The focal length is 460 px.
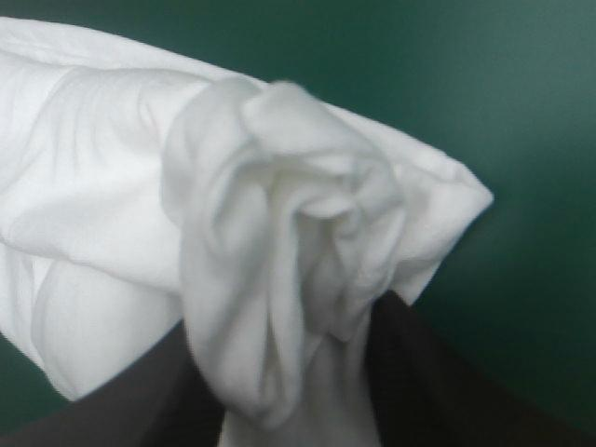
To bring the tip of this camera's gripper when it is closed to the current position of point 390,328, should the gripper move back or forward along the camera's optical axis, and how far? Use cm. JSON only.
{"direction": "back", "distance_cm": 2.3}

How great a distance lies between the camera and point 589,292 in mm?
95

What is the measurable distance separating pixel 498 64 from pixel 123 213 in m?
0.10

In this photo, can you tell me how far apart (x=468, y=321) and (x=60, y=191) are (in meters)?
0.12

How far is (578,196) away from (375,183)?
41 millimetres

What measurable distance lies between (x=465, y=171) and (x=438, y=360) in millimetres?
42

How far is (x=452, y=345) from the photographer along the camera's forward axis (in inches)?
4.34

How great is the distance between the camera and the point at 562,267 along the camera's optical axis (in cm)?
9.7

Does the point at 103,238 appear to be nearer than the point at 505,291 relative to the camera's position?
No

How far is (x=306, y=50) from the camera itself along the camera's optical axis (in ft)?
0.40

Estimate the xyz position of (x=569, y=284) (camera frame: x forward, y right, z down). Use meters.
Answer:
(0.097, 0.057, 0.017)

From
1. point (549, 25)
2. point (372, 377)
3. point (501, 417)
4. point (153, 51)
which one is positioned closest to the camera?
point (501, 417)

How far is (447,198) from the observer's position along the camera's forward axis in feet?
0.34

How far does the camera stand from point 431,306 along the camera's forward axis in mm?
112

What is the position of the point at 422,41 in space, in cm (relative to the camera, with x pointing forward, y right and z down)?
(10.8, 2.9, -3.8)

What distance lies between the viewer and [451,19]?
105 mm

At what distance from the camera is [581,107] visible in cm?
9.4

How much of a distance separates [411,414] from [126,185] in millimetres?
93

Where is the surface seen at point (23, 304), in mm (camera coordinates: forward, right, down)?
(166, -98, 36)

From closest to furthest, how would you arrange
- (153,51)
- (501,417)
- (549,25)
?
(501,417), (549,25), (153,51)

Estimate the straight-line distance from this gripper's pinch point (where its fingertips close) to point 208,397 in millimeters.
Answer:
35

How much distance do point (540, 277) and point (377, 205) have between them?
37 millimetres

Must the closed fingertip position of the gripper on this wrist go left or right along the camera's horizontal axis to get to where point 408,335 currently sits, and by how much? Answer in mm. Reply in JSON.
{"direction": "right", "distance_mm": 21}

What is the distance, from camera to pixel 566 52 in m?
0.10

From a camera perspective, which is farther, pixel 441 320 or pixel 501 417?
pixel 441 320

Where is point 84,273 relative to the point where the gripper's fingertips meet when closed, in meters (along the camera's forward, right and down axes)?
(0.016, -0.065, -0.011)
